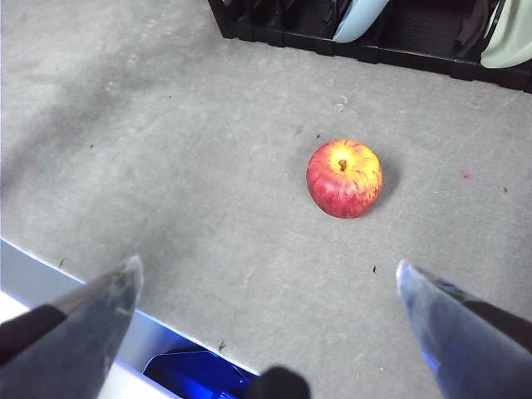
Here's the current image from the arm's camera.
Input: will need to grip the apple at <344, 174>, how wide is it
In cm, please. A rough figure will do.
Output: Probably around 7 cm.
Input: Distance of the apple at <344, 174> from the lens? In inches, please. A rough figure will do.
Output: I'd say 13 in.
